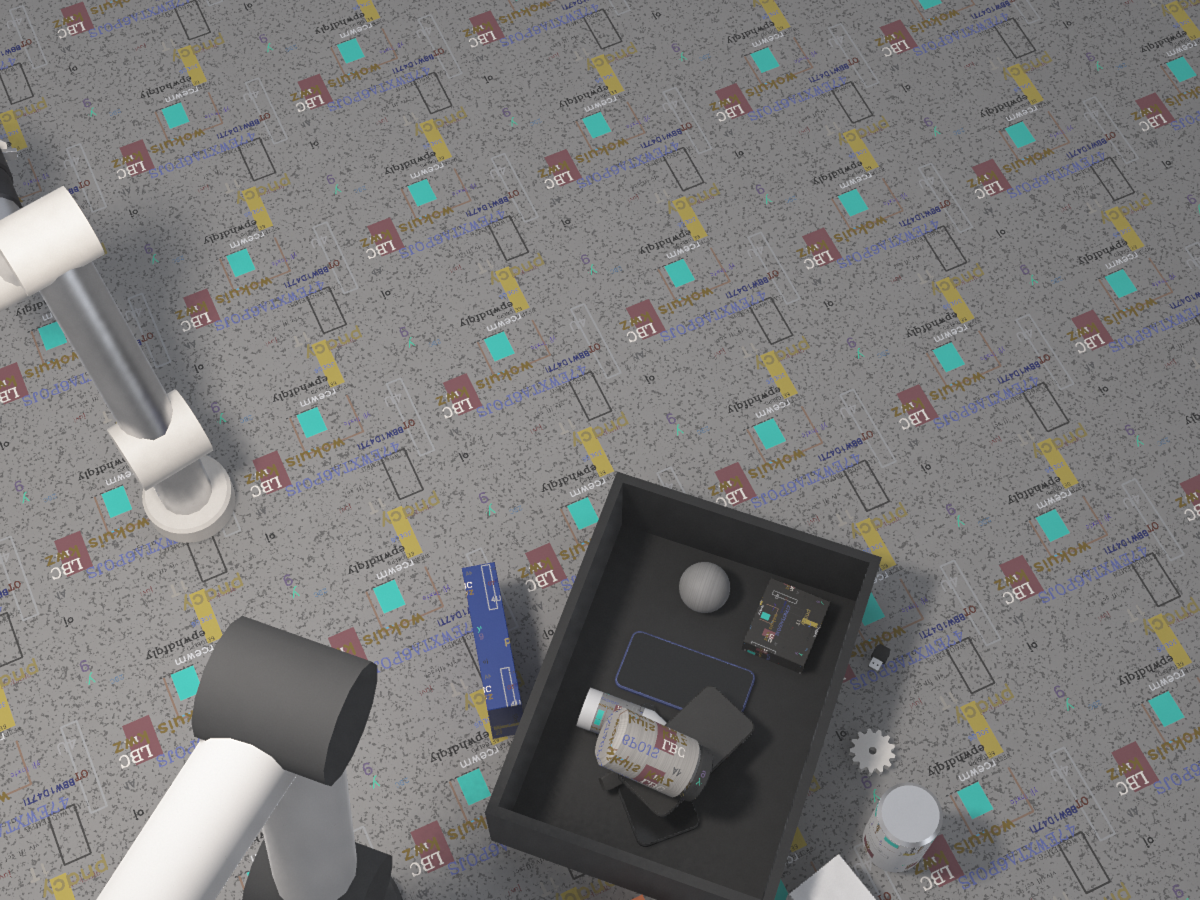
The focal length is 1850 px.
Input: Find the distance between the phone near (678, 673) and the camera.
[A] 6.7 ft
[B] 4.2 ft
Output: [A] 6.7 ft
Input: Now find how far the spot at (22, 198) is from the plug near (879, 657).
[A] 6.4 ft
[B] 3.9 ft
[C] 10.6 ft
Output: [B] 3.9 ft
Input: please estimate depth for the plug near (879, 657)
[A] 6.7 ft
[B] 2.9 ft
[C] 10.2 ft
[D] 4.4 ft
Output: [A] 6.7 ft
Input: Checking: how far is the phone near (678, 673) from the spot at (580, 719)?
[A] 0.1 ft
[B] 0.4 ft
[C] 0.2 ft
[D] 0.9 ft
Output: [B] 0.4 ft
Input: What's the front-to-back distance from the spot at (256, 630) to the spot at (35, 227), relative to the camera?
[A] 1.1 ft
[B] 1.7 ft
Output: [A] 1.1 ft
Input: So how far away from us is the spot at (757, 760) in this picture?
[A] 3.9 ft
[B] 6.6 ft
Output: [B] 6.6 ft
